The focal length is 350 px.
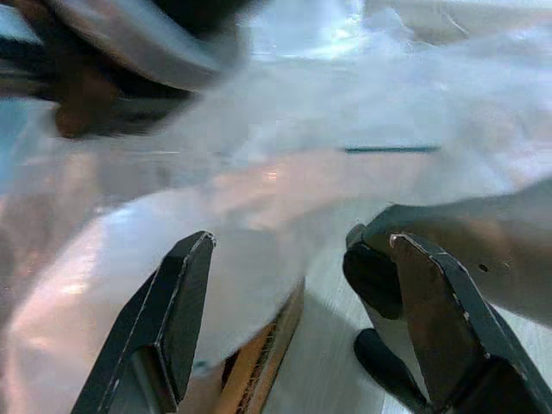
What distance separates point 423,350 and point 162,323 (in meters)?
0.062

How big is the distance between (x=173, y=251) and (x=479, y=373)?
0.238 ft

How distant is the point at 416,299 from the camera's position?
0.093 metres

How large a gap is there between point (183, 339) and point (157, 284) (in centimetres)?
1.4

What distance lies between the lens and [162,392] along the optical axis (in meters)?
0.071

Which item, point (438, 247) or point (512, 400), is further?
point (438, 247)

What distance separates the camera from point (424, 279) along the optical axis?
0.295ft

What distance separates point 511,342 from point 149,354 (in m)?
0.070

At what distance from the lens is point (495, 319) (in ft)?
0.239

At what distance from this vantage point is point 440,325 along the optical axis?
80 millimetres

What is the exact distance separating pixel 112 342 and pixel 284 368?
1.941ft

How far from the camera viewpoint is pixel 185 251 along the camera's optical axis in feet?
0.297

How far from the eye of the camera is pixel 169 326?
71mm

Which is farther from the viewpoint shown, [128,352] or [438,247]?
[438,247]

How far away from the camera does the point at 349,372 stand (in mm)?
587

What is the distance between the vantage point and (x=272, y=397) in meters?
0.576

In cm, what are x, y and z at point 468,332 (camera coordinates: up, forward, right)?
(-2.6, 7.1, 3.8)

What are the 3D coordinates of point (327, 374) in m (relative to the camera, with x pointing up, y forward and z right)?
(-0.284, 0.587, 0.080)

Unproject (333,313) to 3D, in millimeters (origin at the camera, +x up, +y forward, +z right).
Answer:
(-192, 624, 95)

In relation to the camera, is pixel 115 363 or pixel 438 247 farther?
pixel 438 247
